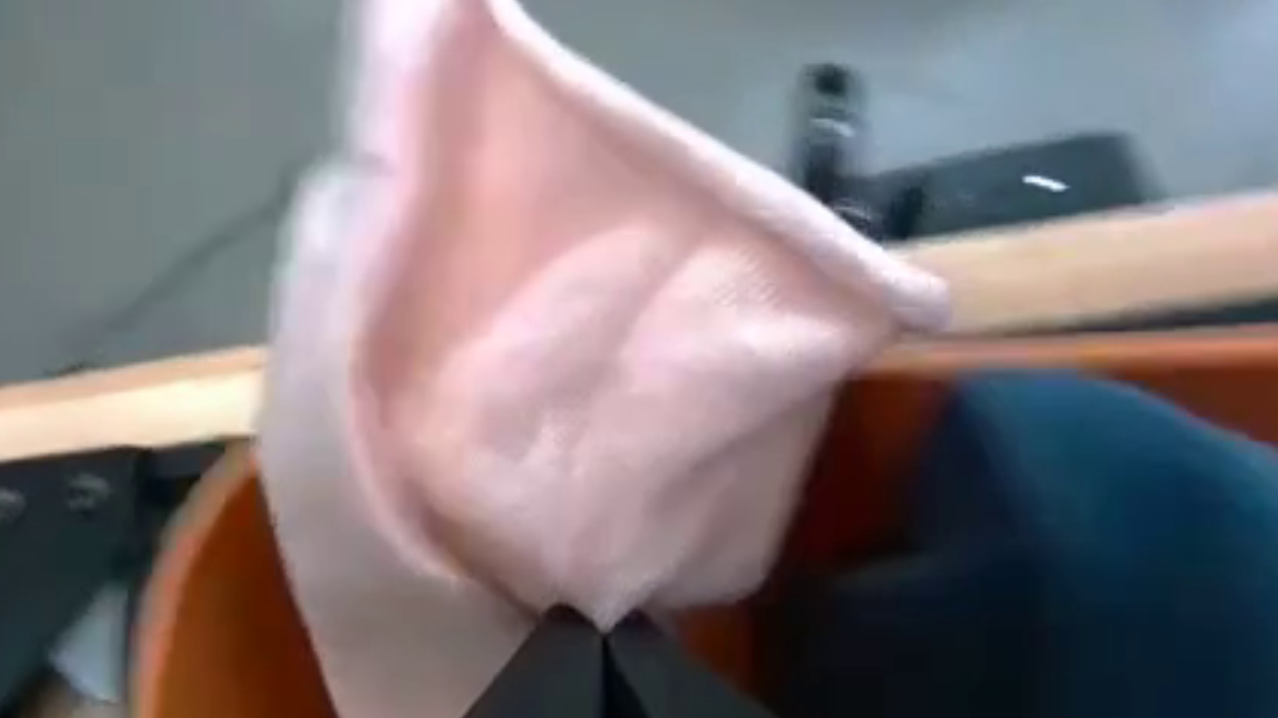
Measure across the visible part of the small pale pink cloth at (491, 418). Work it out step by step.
True span ≈ 6.4 cm
Endpoints: (284, 271), (737, 594)
Span in pixels = √((737 - 284)² + (594 - 271)²) = 556 px
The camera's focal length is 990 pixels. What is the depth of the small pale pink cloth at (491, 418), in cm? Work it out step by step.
Depth = focal length · true span / span in pixels = 990 · 6.4 / 556 = 11.4 cm
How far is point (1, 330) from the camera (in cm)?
132.6
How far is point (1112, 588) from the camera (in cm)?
9.4
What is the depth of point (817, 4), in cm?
118.3
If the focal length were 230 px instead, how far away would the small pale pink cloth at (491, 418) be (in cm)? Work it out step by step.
Depth = focal length · true span / span in pixels = 230 · 6.4 / 556 = 2.6 cm
